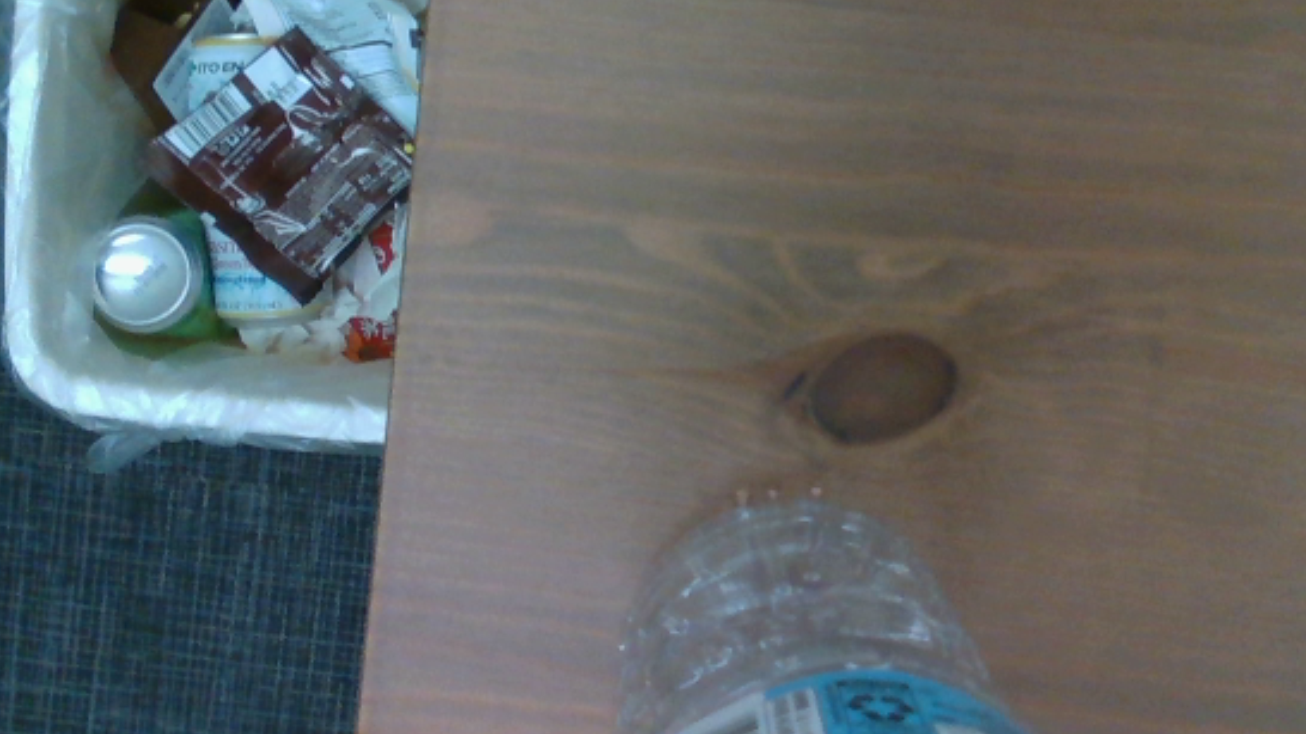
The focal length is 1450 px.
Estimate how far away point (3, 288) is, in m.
0.639
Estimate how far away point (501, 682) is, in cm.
28.6
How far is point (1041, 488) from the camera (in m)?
0.282
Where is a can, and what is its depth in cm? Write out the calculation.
Location: (151, 288)
Edge pixels: (155, 216), (155, 333)
Apparent size = 333 - 216 = 117 px
Physical size: about 5.5 cm
Distance = focal length * physical size / apparent size = 1450 * 5.5 / 117 = 68.2 cm
